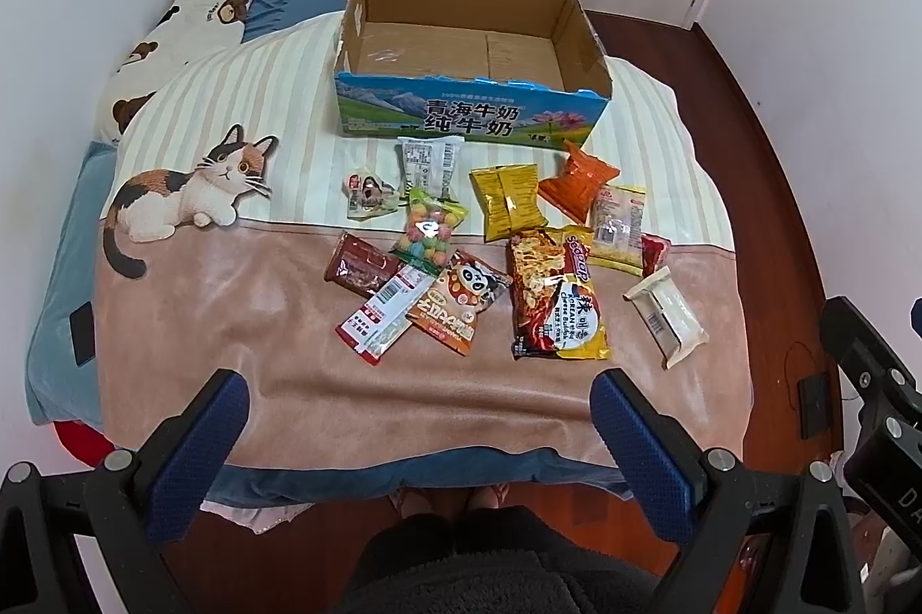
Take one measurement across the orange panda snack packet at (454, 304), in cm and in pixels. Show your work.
Real size ~ 9.4 cm
Edges: (435, 338), (481, 260)
Size in pixels = sqrt((481 - 435)**2 + (338 - 260)**2) = 91 px
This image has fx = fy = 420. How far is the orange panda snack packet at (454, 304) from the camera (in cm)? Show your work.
Depth = focal length * real size / size in pixels = 420 * 9.4 / 91 = 43.4 cm
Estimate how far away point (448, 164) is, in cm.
45.4
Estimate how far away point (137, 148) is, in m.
0.472
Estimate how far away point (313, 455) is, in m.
0.360
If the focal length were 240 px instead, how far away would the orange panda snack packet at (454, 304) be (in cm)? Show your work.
Depth = focal length * real size / size in pixels = 240 * 9.4 / 91 = 24.8 cm
